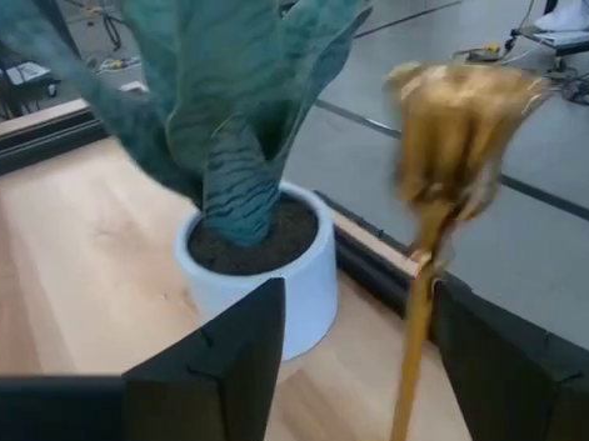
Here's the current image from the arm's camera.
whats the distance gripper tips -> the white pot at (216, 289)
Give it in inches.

~5.0 inches

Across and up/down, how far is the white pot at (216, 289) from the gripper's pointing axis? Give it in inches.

2.6 inches left and 2.0 inches down

